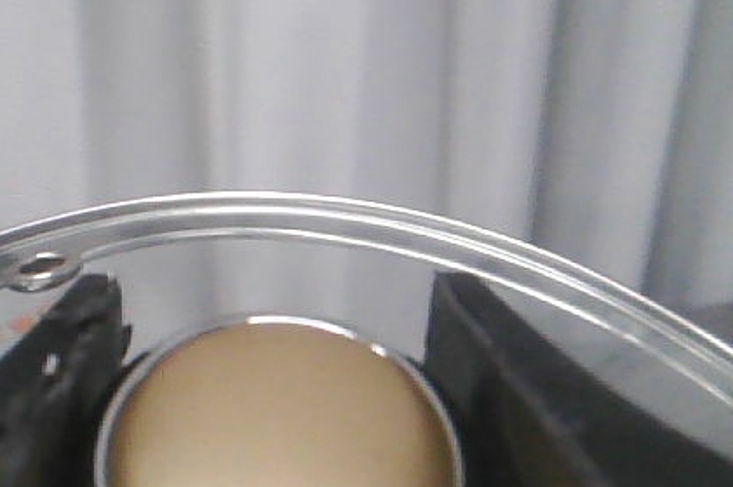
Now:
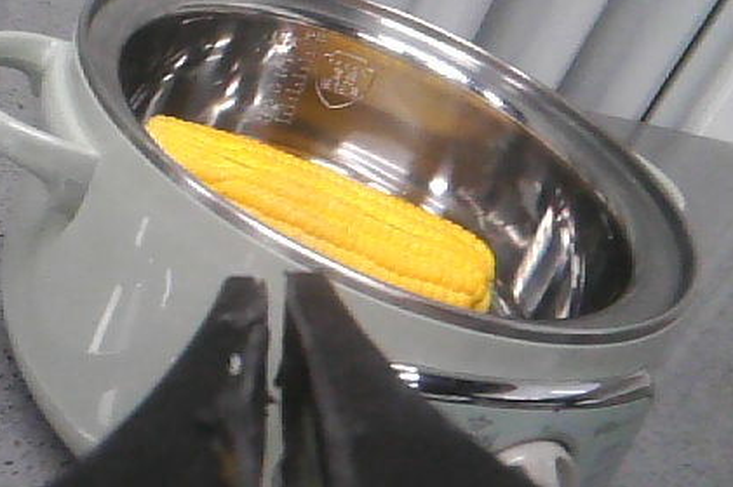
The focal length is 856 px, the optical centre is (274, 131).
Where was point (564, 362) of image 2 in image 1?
out of view
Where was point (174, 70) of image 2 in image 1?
out of view
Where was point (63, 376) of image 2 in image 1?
out of view
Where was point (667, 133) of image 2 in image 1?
out of view
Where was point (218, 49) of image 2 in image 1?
out of view
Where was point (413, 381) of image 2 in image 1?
out of view
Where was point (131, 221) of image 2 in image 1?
out of view
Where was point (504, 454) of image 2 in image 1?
out of view
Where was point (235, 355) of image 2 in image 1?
on the gripper
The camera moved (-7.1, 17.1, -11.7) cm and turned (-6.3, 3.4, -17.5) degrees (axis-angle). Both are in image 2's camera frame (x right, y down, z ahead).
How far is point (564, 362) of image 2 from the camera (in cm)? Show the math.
Same point in image 1: out of view, so can't triangulate
Depth ≈ 25.0 cm
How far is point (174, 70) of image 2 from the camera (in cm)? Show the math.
Same point in image 1: out of view, so can't triangulate
Depth ≈ 38.1 cm
